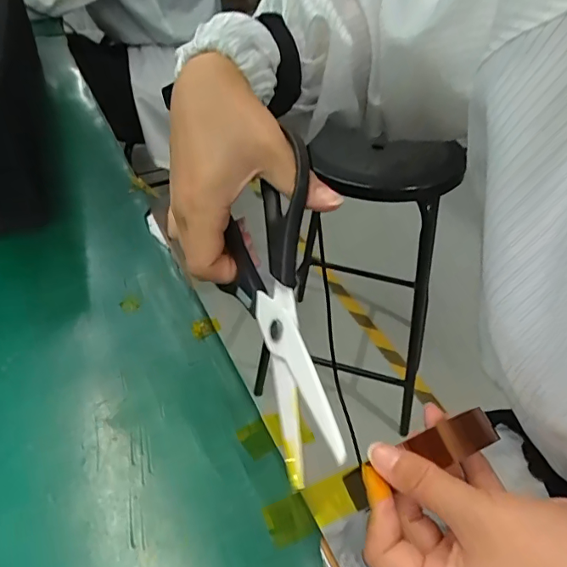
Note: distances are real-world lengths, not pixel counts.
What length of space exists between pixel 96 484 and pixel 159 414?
0.045 metres

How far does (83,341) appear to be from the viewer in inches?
12.00

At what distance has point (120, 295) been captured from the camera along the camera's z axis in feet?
1.103

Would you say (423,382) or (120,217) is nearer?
(120,217)

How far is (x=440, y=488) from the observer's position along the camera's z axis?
0.223 m

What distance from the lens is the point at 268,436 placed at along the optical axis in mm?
257

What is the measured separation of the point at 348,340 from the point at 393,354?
0.128 metres

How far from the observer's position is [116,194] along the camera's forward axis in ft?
1.459

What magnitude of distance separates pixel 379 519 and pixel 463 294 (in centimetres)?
89.7

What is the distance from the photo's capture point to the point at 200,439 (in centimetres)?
25.3

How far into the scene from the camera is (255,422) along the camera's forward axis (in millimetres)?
262

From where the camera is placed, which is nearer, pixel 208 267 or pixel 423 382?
pixel 208 267

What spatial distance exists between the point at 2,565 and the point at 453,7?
373 mm

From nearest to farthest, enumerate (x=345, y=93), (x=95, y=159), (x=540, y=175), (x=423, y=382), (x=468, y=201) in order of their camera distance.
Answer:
(x=540, y=175)
(x=345, y=93)
(x=95, y=159)
(x=468, y=201)
(x=423, y=382)

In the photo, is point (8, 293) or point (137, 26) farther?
point (137, 26)

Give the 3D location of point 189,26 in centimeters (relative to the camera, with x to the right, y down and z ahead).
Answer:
(-23.2, -63.6, 119.9)

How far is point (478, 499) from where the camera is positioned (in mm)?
217

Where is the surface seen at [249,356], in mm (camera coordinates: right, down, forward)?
(-85, 183, 1223)

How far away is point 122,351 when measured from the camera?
0.981ft

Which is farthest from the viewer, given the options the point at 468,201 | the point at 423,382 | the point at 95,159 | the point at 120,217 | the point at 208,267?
the point at 423,382

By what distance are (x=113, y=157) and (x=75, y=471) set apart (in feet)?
1.068

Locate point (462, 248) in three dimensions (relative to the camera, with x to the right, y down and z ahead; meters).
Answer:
(0.376, -0.074, 1.017)

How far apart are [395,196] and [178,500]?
65.0 cm
